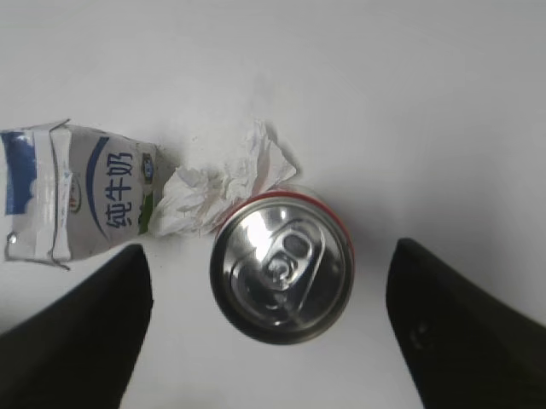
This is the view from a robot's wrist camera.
A gripper closing on the cola needs an opening of about 54 millimeters.
From where the picture was taken, the cola is about 154 millimeters away.
